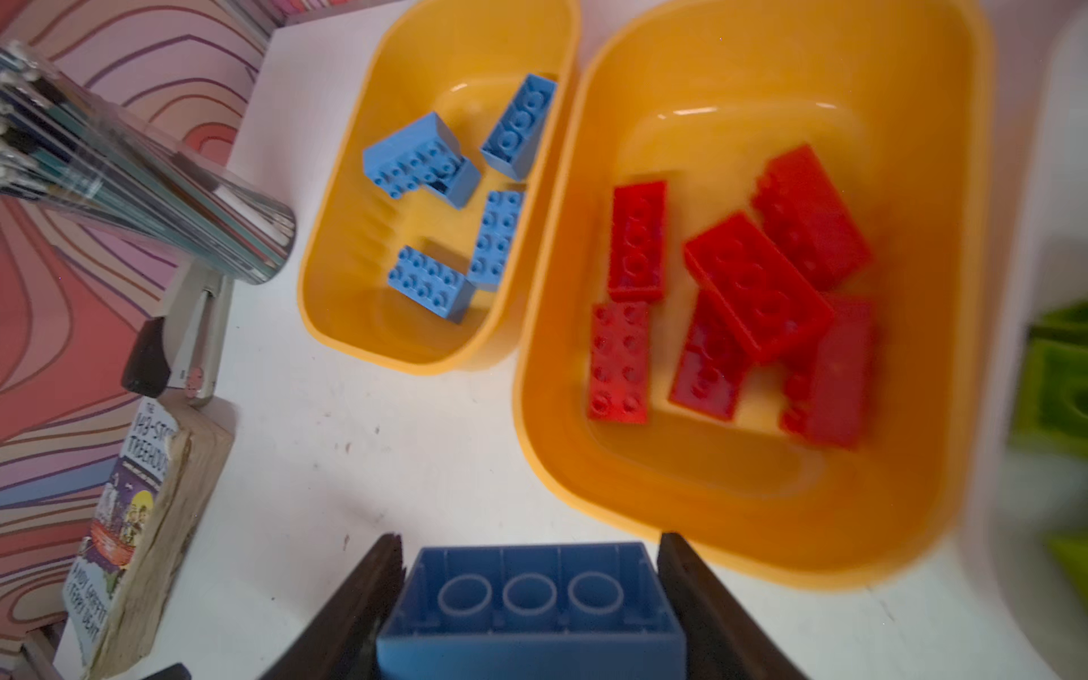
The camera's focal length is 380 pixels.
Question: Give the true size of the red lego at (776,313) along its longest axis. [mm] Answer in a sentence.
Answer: The true length of the red lego at (776,313), not its pixel size, is 65 mm.

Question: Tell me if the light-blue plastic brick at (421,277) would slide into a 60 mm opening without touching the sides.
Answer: Yes.

